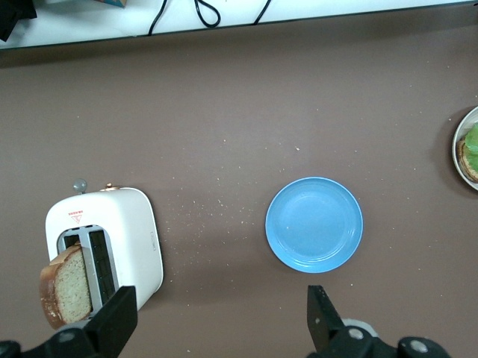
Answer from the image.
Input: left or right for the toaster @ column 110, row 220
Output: left
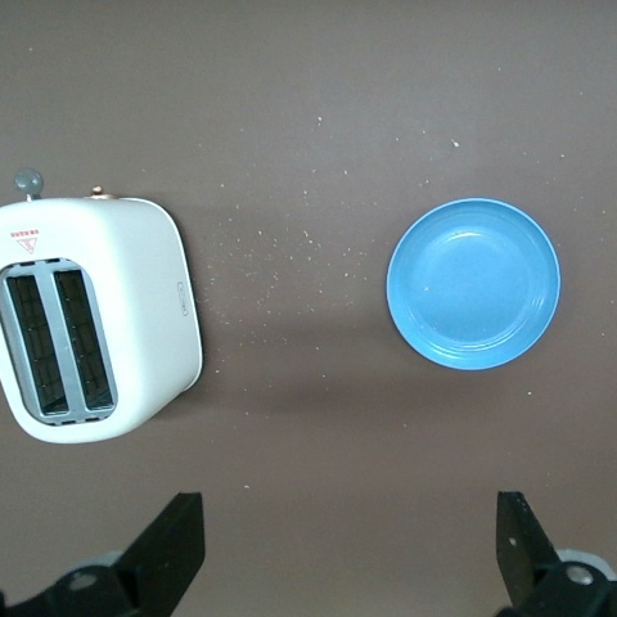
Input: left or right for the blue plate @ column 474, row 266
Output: right
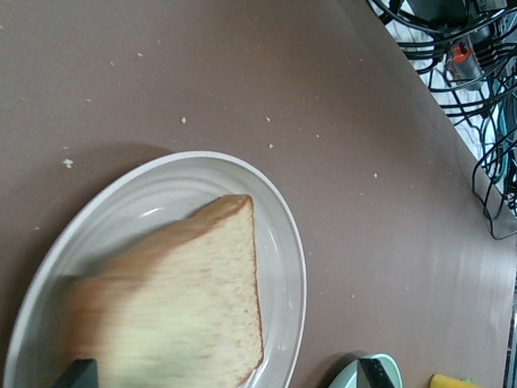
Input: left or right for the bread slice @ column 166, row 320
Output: left
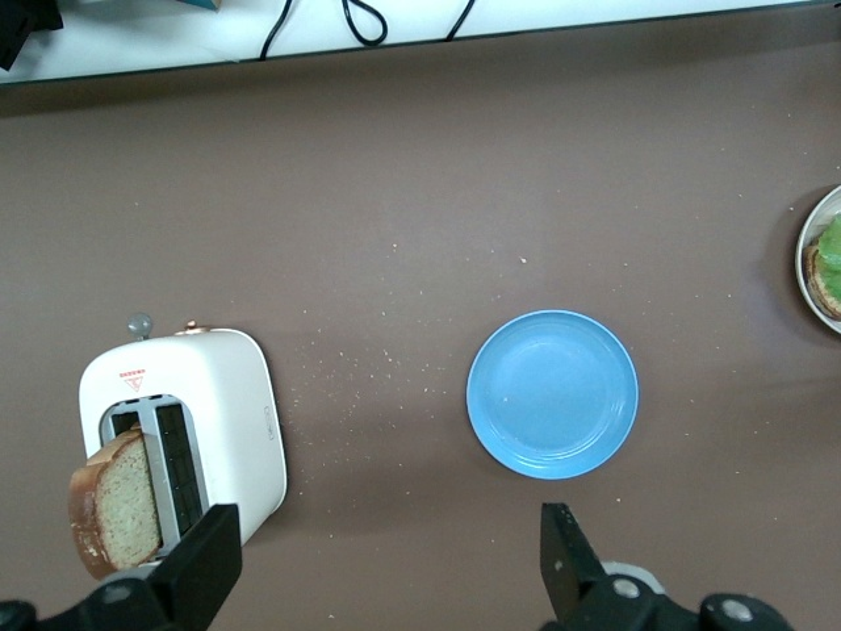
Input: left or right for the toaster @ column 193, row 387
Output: left
